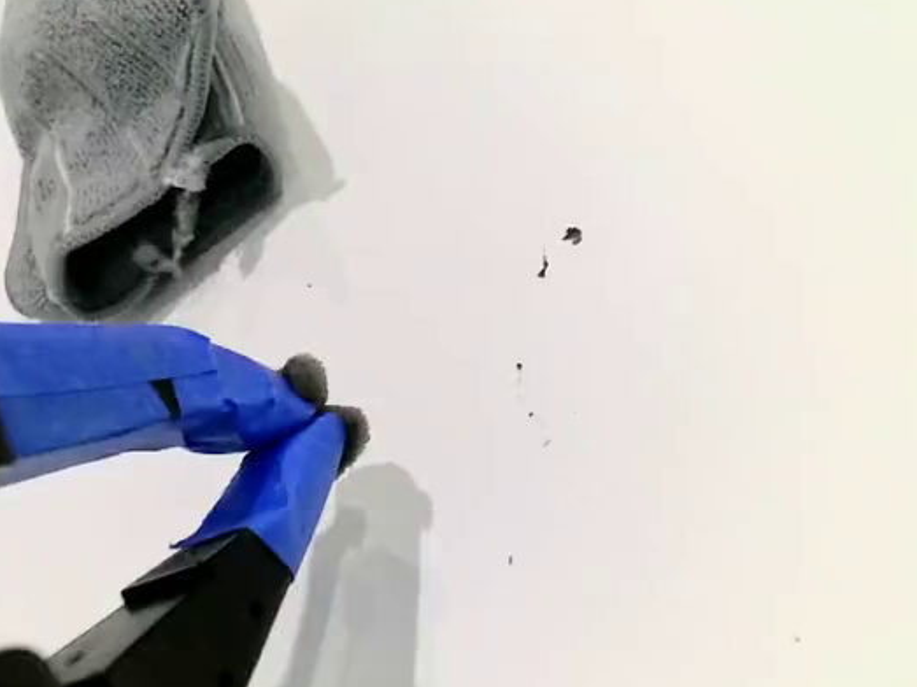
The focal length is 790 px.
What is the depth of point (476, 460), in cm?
14.8
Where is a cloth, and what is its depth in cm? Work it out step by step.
Location: (134, 88)
Edges: (8, 123), (272, 104)
Apparent span = sqrt((272 - 8)**2 + (123 - 104)**2) = 265 px
Real span ~ 7.0 cm
Distance from the camera = focal length * real span / apparent span = 790 * 7.0 / 265 = 20.9 cm
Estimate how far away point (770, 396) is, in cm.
12.3
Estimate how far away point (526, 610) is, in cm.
13.3
